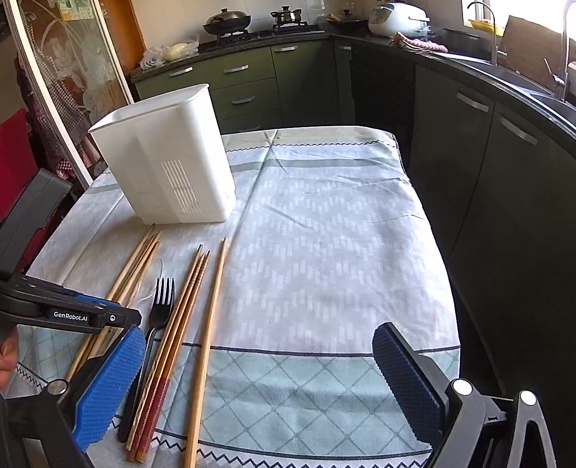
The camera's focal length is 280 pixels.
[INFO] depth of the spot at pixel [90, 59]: 91.4 cm
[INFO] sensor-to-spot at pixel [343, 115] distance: 177.8 cm
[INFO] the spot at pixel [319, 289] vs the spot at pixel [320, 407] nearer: the spot at pixel [320, 407]
